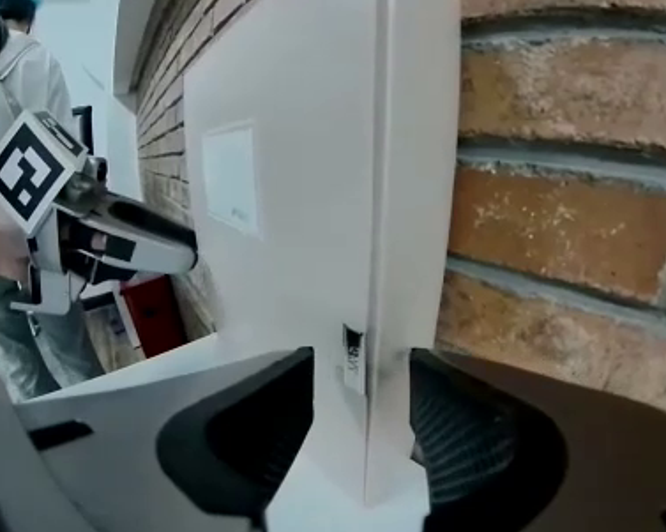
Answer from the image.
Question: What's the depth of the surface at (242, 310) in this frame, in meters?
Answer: 0.171

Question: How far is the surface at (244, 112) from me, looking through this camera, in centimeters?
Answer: 11.9

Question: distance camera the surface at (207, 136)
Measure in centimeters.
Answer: 15.2

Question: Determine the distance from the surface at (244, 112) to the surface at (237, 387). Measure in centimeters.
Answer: 12.1

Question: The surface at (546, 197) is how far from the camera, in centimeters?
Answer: 9.3

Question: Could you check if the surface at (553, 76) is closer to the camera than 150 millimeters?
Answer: Yes.

